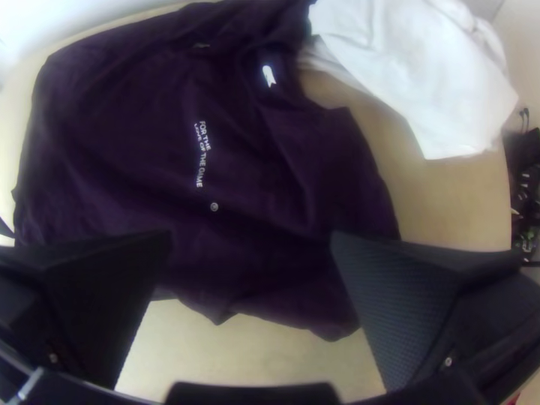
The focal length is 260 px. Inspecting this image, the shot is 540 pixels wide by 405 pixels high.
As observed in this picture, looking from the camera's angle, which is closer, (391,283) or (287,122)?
(391,283)

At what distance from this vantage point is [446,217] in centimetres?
25.4

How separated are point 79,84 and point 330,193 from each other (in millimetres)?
457

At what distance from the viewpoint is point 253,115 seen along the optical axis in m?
0.280

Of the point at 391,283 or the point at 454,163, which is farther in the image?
the point at 454,163

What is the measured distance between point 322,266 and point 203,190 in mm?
149

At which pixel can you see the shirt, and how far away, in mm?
(141,150), 293 mm

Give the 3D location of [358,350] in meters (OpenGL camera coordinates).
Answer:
(0.101, -0.169, -0.244)

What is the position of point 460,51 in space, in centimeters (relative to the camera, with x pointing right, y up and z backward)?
(21.7, 15.6, -18.9)

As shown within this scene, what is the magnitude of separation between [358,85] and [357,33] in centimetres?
6.6

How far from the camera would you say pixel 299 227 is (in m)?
0.252

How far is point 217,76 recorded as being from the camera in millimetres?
286

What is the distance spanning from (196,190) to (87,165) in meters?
0.186

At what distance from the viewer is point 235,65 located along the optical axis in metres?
0.284

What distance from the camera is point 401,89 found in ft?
0.768

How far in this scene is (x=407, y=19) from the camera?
0.701ft

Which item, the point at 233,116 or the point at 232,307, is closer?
the point at 232,307

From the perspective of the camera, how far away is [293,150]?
0.852 feet
